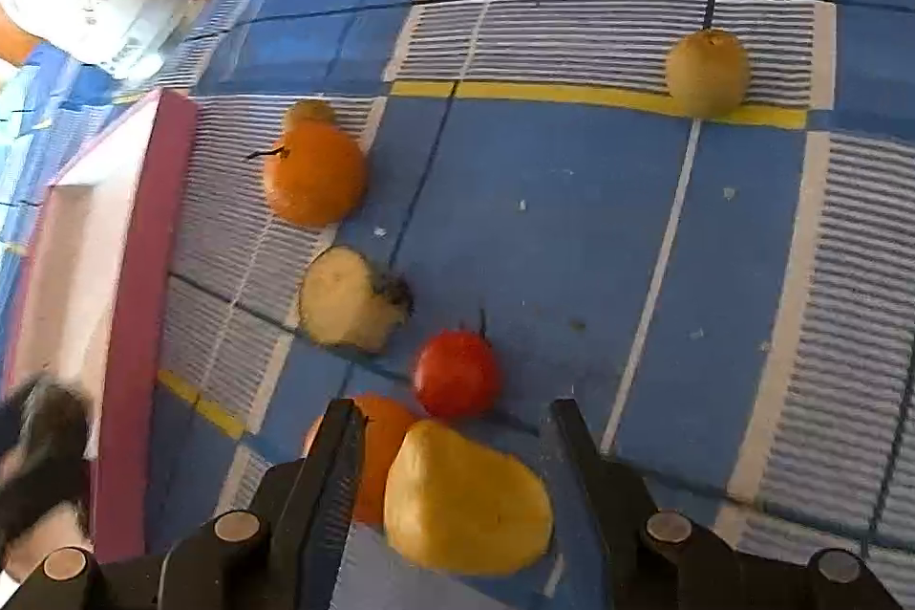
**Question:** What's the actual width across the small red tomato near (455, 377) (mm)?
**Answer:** 25

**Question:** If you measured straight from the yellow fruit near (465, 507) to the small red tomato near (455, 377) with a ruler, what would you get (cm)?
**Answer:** 4.1

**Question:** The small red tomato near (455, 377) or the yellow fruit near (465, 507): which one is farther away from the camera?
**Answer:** small red tomato

